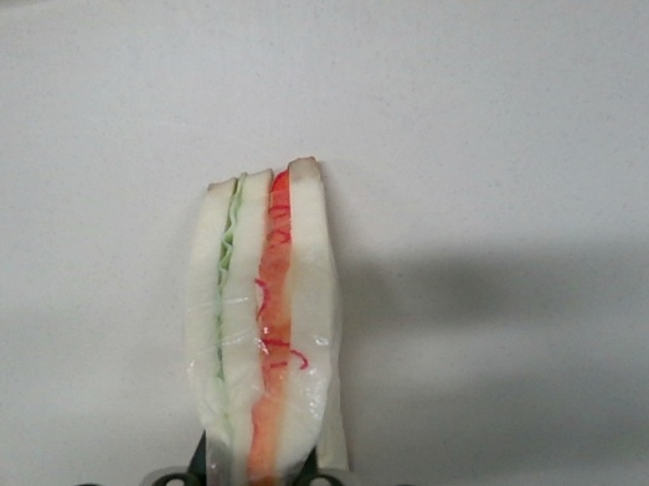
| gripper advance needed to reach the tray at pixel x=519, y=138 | 4.0 centimeters |
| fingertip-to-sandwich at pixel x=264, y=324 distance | 5.0 centimeters |
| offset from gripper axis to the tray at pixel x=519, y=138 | right by 9.8 centimeters / up by 10.7 centimeters |
